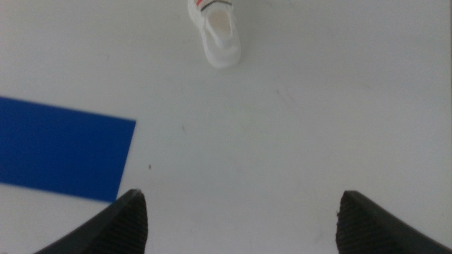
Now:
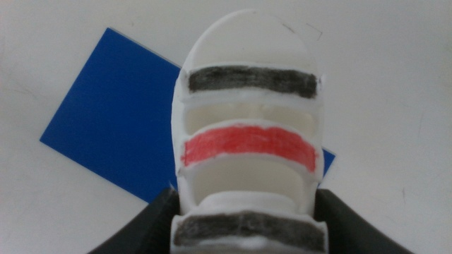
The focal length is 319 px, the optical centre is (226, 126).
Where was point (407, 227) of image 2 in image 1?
[201, 147]
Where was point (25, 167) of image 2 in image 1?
out of view
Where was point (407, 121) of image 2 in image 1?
[184, 90]
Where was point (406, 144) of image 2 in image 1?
[187, 102]
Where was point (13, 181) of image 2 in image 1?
out of view
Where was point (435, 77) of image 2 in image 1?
[193, 61]
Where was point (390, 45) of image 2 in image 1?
[162, 52]
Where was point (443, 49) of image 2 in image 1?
[193, 46]
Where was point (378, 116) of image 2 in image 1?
[166, 92]
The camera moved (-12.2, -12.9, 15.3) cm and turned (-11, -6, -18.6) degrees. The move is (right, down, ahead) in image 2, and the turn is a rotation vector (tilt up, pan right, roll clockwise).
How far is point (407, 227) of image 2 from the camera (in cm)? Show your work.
In image 1: (201, 147)
Lens distortion: small
Without the rotation = (201, 147) rotated by (11, 6, 18.6) degrees = (238, 83)
Disparity in x = 238 - 407 = -169 px
Pixels from centre = 238 - 226 = 12 px
Depth = (focal length * move right - pixels from centre * move ahead) / disparity = (319 * (-12.2) - 12 * 15.3) / (-169) = (-3891.8 - 183.6) / (-169) = -4075.4 / (-169) = 24.1 cm
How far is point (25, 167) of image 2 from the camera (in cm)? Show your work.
In image 1: out of view, so can't triangulate
Estimated depth ~ 22.2 cm
